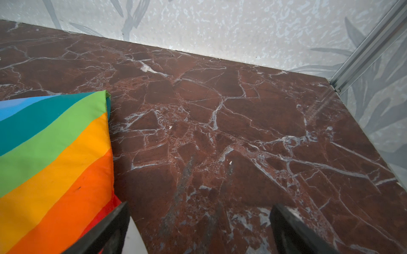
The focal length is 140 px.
In the gripper's frame, the jacket at (55, 153) sits relative to its pointing line, up or down, at 0.3 centimetres up.
The lateral shift required before the jaws line up with the jacket at (55, 153) is 13.9 centimetres left.
The axial distance from the jaws to the jacket at (55, 153) is 5.5 centimetres.
